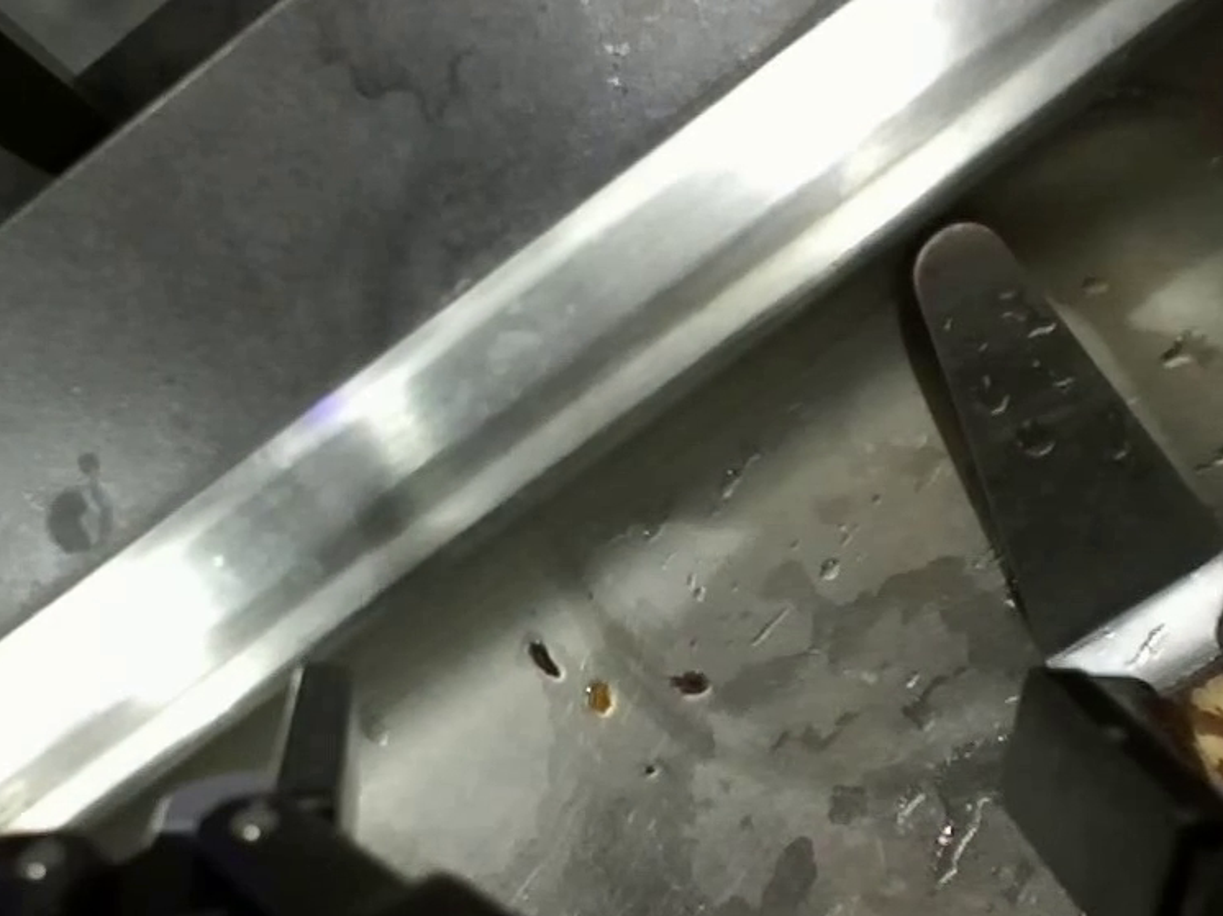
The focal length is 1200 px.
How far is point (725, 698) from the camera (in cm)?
35.3
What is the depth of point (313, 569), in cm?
21.1
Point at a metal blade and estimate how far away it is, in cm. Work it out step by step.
Position in the image: (1118, 559)
Endpoints: (916, 295), (1193, 675)
Size in pixels = sqrt((1193 - 916)**2 + (675 - 295)**2) = 470 px
Real size ~ 13.6 cm
Distance from the camera = focal length * real size / size in pixels = 1200 * 13.6 / 470 = 34.7 cm
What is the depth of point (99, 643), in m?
0.214
